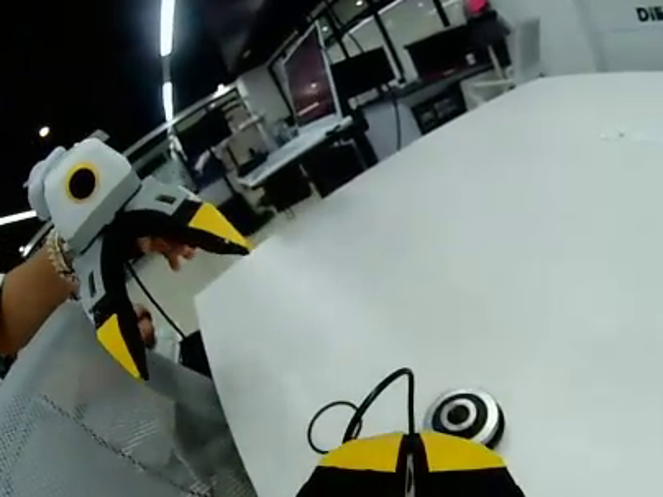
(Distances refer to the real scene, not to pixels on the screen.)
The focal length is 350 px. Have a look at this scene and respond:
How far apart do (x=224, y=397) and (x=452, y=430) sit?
0.23 m

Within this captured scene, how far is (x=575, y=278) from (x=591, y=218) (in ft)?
0.28

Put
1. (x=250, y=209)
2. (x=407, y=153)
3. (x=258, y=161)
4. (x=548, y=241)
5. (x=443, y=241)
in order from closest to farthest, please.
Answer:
1. (x=548, y=241)
2. (x=443, y=241)
3. (x=407, y=153)
4. (x=258, y=161)
5. (x=250, y=209)

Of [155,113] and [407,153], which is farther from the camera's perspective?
[155,113]

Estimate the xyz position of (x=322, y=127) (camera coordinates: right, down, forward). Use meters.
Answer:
(-0.031, -0.295, 0.817)

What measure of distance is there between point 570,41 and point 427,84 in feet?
3.15

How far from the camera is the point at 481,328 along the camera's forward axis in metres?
0.22

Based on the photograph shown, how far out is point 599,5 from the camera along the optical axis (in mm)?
1188

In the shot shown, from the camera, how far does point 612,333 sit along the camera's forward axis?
15.5 centimetres

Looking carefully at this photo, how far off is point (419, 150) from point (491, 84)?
4.154ft

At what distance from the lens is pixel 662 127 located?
309 millimetres

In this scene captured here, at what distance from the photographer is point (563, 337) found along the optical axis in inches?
6.96

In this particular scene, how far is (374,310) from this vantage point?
30.3 centimetres

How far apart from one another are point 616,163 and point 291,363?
42.0 centimetres

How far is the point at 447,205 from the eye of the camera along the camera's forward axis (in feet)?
1.33

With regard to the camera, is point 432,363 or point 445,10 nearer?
point 432,363

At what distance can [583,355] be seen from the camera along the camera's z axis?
0.518ft

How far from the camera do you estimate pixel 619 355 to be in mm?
142

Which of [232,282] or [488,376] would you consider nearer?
[488,376]

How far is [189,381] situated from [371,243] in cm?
26.8

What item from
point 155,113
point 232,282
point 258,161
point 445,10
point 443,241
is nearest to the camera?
point 443,241

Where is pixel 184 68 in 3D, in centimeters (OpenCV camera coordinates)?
(-218.8, -246.1, 410.2)

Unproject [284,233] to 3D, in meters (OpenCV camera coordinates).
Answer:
(-0.085, -0.026, 0.626)
